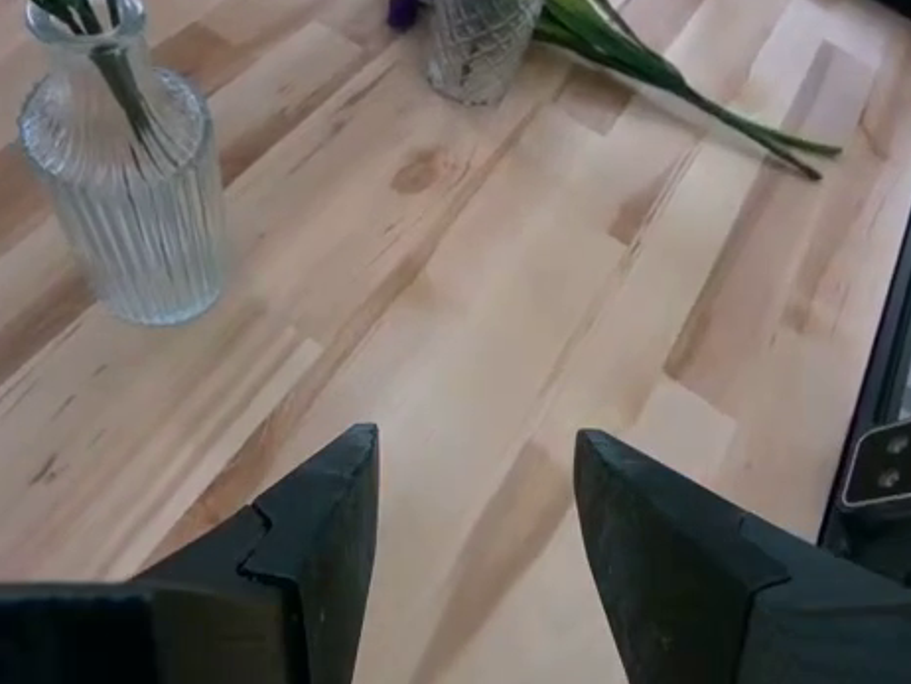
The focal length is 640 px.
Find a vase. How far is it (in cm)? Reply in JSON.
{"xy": [115, 125], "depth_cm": 18.8}
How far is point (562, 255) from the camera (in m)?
0.324
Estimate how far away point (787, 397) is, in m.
0.314
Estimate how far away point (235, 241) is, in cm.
29.0
